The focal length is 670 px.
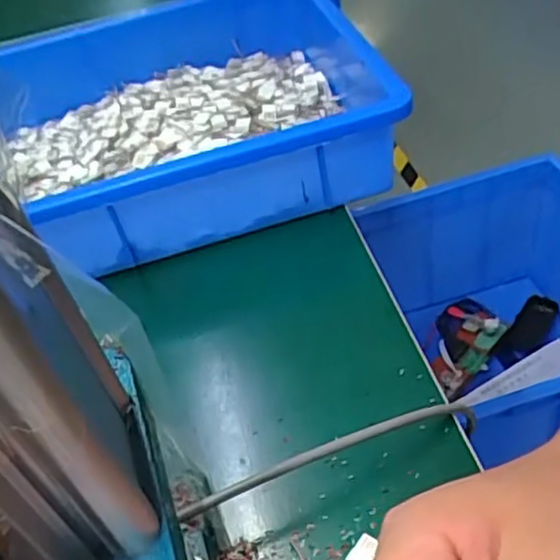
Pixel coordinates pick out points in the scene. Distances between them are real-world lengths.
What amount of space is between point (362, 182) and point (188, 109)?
0.559 feet

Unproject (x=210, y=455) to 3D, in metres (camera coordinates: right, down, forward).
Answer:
(-0.039, 0.098, 0.370)

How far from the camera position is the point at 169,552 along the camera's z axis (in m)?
0.148

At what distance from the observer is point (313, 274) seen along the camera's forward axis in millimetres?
477

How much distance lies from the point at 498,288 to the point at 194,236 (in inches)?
29.23

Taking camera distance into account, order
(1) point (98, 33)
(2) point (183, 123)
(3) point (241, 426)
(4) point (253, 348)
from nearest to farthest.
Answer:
(3) point (241, 426) → (4) point (253, 348) → (2) point (183, 123) → (1) point (98, 33)

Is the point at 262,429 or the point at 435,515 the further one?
the point at 262,429

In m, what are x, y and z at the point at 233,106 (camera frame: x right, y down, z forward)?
(-0.038, -0.142, 0.577)

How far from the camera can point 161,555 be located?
0.147m

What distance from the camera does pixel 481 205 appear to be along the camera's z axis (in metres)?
0.995

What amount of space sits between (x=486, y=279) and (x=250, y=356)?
0.758 meters

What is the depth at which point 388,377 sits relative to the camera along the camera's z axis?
391 mm

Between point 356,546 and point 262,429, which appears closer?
point 356,546

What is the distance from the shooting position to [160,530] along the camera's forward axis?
0.152 m

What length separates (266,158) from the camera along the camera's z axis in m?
0.459

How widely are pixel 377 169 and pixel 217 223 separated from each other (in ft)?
0.399

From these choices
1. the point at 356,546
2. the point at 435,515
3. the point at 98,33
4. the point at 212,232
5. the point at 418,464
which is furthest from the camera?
the point at 98,33

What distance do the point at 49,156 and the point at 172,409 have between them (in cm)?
30.2

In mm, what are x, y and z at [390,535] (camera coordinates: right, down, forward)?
(37, 84, 214)

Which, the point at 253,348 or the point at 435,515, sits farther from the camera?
the point at 253,348

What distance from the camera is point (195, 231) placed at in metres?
0.496

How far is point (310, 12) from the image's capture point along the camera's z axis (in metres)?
0.663

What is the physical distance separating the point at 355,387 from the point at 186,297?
6.25 inches
